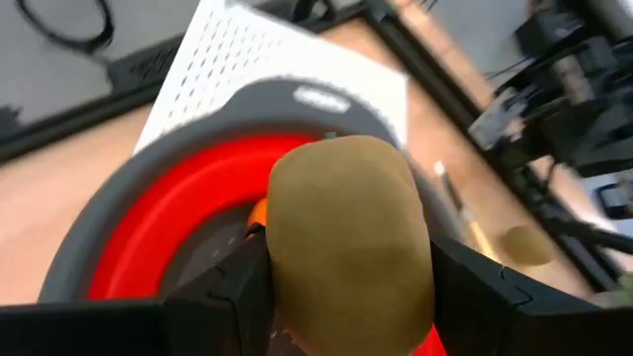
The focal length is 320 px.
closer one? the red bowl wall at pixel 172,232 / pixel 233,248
The red bowl wall at pixel 172,232, it seems.

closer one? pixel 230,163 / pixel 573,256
Pixel 230,163, it seems.

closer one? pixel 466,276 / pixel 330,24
Pixel 466,276, it seems.

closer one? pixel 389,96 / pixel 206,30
Pixel 206,30, it seems.

